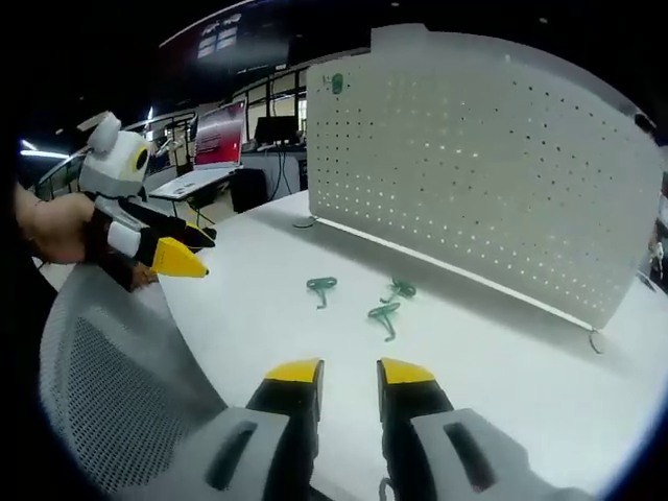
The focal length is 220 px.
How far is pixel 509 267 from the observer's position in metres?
0.292

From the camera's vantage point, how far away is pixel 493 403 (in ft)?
0.522

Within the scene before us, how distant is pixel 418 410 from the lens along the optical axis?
0.061 meters

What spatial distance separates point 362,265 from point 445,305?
154mm

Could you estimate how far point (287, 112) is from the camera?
3979mm

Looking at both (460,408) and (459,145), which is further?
(459,145)

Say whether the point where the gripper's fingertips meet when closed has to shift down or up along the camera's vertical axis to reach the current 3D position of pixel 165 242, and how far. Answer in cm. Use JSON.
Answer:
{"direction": "up", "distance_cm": 6.6}

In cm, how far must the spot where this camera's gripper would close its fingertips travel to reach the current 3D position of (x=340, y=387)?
10.5

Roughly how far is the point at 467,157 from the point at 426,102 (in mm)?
105

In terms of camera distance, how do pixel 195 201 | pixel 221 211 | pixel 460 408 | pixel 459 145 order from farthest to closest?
1. pixel 195 201
2. pixel 221 211
3. pixel 459 145
4. pixel 460 408

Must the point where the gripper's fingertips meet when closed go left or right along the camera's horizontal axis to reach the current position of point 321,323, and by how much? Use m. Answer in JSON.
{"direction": "left", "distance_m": 0.043}

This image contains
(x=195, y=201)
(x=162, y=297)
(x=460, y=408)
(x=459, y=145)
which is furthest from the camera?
(x=195, y=201)

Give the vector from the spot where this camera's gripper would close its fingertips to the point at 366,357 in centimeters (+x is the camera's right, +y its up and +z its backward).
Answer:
(1.1, -5.8, -10.0)

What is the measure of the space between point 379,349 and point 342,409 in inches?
3.35

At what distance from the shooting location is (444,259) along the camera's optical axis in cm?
36.9

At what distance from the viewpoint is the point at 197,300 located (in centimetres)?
28.9

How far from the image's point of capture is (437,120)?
0.877 ft

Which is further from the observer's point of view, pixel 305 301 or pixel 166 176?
pixel 166 176

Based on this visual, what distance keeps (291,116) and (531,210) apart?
3.096 meters

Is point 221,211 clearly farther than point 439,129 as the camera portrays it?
Yes

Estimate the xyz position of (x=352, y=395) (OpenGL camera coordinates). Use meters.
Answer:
(0.005, -0.138, -0.189)

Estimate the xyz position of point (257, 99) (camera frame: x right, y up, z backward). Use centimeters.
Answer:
(-218.0, 380.7, -402.9)

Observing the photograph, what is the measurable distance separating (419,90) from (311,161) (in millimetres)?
279

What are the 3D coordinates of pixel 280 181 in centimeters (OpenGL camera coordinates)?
(-75.5, 85.2, -231.3)

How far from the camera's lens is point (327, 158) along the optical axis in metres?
0.429

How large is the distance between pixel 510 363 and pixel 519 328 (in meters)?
0.072

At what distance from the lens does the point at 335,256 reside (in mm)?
402
